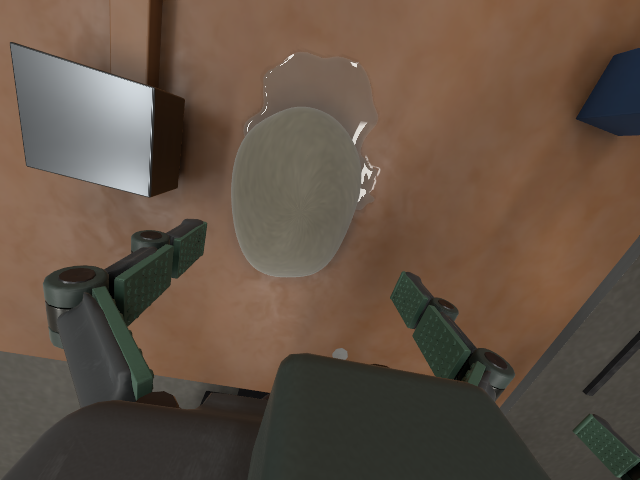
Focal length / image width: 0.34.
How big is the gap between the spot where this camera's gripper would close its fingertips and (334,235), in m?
0.144

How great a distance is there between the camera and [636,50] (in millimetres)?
258

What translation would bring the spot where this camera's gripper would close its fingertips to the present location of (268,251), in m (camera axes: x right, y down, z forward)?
(-0.054, -0.002, 0.129)

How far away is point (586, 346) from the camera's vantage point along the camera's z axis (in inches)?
65.14

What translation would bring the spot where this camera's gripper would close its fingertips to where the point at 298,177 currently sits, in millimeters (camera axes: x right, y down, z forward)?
(-13, -83, 87)

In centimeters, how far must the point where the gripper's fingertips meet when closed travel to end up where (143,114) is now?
19.9

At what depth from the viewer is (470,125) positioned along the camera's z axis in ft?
0.983

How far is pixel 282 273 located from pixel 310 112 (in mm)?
199

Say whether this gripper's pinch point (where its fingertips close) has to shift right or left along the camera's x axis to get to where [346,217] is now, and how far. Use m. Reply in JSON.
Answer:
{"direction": "right", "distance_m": 0.044}

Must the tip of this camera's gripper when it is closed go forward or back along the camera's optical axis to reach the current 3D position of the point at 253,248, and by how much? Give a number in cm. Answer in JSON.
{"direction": "forward", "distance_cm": 12.7}

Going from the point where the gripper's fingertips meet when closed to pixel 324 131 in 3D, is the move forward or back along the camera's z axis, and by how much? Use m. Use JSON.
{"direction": "forward", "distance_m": 0.084}

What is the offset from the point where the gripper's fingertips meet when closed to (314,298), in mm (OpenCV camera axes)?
(1, 77, 212)

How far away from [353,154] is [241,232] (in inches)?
6.39

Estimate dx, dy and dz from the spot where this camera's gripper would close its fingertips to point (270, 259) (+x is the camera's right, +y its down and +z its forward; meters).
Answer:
(-0.053, 0.009, 0.137)

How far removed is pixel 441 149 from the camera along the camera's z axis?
309 millimetres

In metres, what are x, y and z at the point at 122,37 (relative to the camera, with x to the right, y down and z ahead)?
(-0.192, -0.197, 0.235)

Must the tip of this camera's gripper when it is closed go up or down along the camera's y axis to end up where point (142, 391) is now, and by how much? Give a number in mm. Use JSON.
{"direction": "down", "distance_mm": 22}

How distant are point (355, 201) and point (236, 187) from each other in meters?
0.145

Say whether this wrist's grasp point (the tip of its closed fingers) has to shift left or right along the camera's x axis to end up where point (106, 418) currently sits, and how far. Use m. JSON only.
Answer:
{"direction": "left", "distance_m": 0.022}

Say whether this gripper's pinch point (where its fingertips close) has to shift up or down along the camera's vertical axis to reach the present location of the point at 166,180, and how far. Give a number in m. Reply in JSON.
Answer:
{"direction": "up", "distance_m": 0.081}
